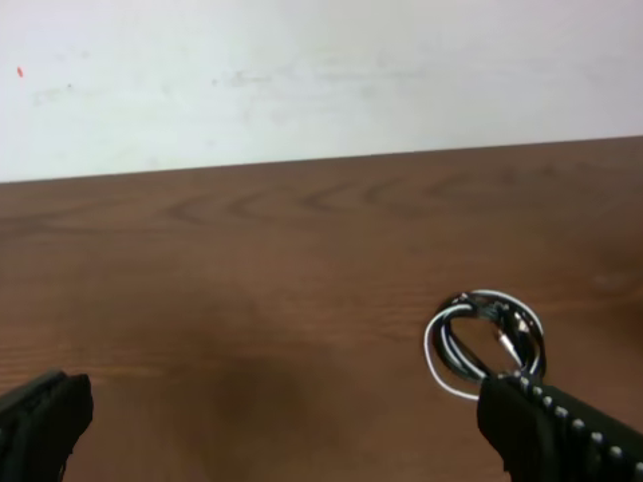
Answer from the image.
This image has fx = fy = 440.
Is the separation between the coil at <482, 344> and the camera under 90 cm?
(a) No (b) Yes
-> b
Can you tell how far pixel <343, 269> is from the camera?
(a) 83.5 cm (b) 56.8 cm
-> b
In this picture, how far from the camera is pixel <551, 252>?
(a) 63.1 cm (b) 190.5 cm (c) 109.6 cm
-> a
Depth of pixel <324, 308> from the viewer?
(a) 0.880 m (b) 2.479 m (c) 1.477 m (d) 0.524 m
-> d
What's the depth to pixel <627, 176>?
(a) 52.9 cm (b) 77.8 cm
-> b
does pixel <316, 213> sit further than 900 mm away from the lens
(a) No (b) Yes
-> a
